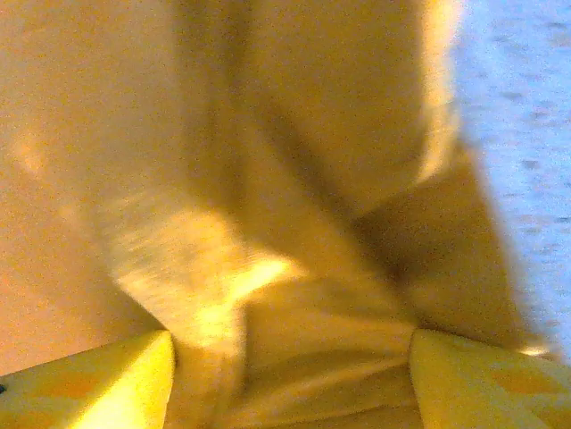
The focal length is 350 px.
the spot at 507,45 depth estimate:
80 millimeters
camera depth of the spot at 550,186:
86 millimeters
the spot at 522,228 depth:
90 millimeters
the spot at 474,380 to the spot at 550,186 dist:
54 millimeters
spatial distance the spot at 496,20 to the spot at 422,402:
92 millimeters
the spot at 149,372 observed depth:
78 millimeters
range to the spot at 496,20:
79 millimeters
sensor-to-spot at 422,402 distance:
86 millimeters
